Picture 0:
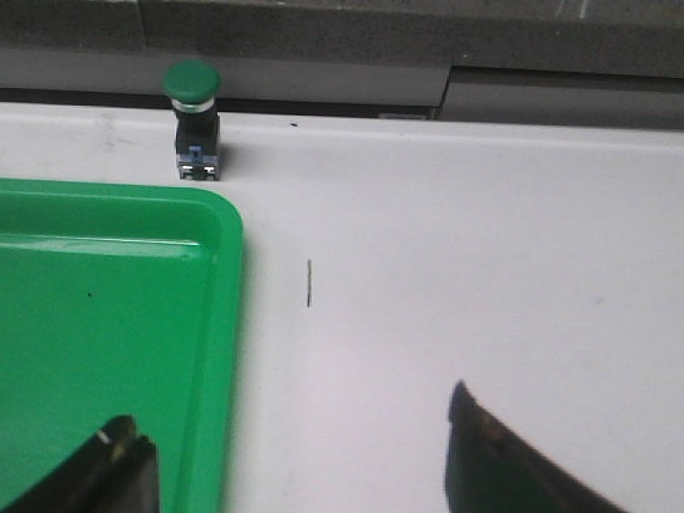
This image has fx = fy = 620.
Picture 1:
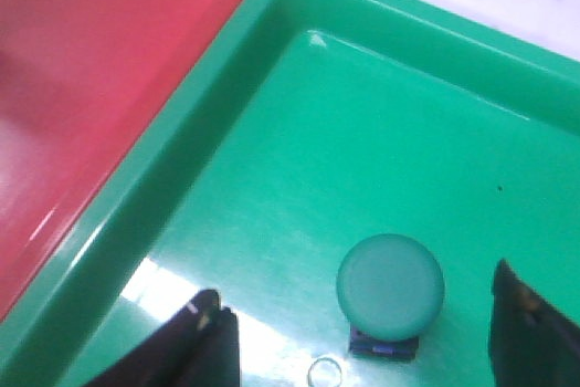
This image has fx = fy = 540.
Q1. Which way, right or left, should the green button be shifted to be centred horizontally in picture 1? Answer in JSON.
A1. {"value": "left"}

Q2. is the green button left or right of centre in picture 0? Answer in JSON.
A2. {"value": "left"}

